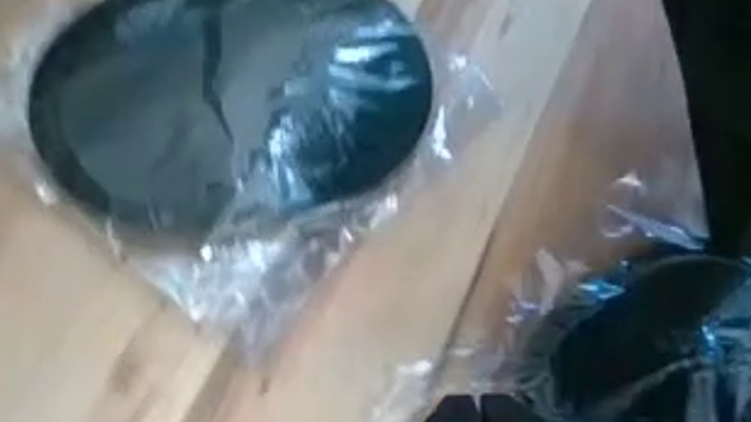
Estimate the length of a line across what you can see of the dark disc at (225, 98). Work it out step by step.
True size ~ 9.8 cm
Edge pixels: (35, 141), (425, 55)
Size in pixels = sqrt((425 - 35)**2 + (141 - 55)**2) = 399 px
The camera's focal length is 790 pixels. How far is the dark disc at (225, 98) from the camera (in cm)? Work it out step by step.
Depth = focal length * true size / size in pixels = 790 * 9.8 / 399 = 19.4 cm
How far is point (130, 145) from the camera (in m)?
0.182
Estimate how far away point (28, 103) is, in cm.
18.4
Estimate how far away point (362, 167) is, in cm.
19.4
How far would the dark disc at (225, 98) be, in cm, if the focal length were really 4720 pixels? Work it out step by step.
Depth = focal length * true size / size in pixels = 4720 * 9.8 / 399 = 115.9 cm
